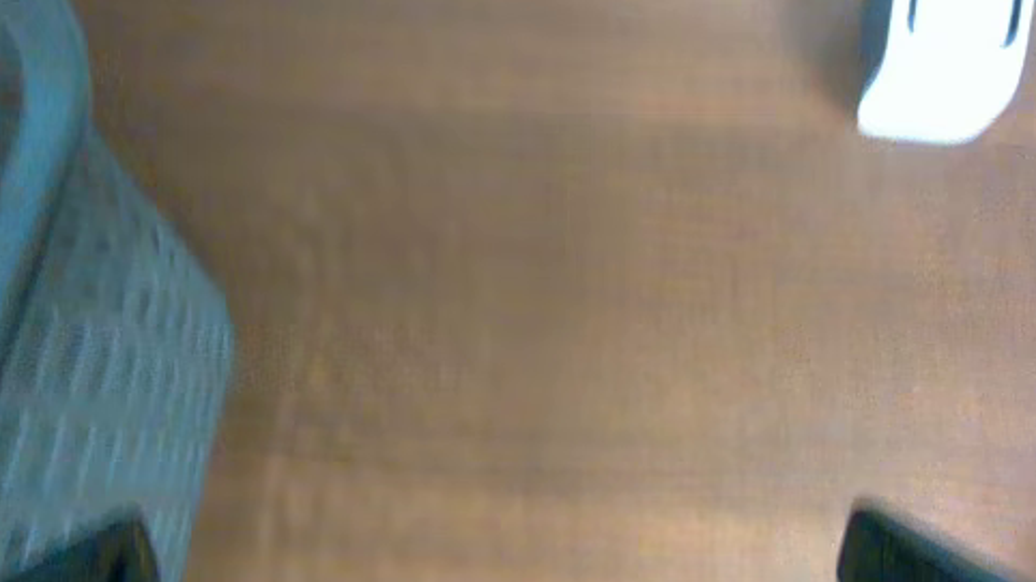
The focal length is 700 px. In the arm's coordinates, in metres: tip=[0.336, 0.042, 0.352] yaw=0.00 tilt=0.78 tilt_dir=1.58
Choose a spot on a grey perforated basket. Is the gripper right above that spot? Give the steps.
Grey perforated basket: at (24, 344)
Going straight down, the gripper lands at: (505, 534)
Offset right in the image: about -0.162 m
Offset up in the image: about 0.060 m
Image right, in the arm's axes = (cos(yaw), sin(yaw)) = (cos(0.00), sin(0.00)) = (1.000, 0.000)
Image up, in the arm's axes = (-sin(yaw), cos(yaw)) = (0.000, 1.000)
Move = offset right * image right + offset up * image up = -0.162 * (1.000, 0.000) + 0.060 * (0.000, 1.000) = (-0.162, 0.060) m
Goal = tip + move = (0.336, 0.042) + (-0.162, 0.060) = (0.174, 0.102) m
Length of the move = sqrt((-0.162)^2 + 0.060^2) = 0.173 m
Lined up (within 0.02 m)? 0.173 >= 0.02, so no
